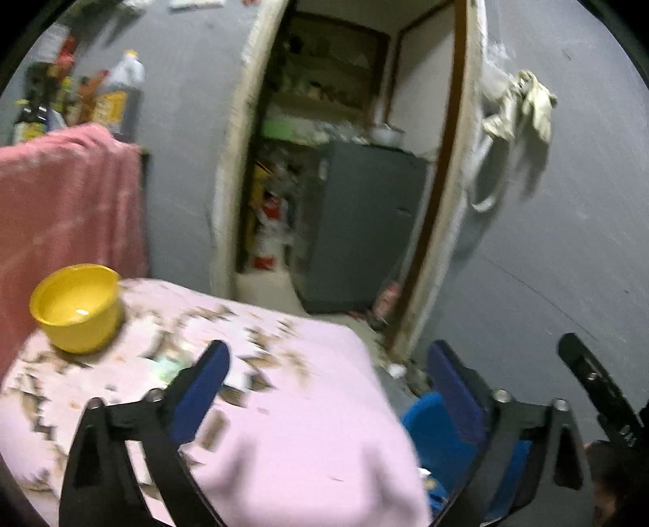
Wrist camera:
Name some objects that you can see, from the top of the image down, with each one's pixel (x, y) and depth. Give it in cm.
white rubber glove: [501, 125]; 48.5 cm
metal pot: [385, 135]; 108.7 cm
gray refrigerator: [357, 212]; 106.9 cm
blue plastic basin: [439, 448]; 40.9 cm

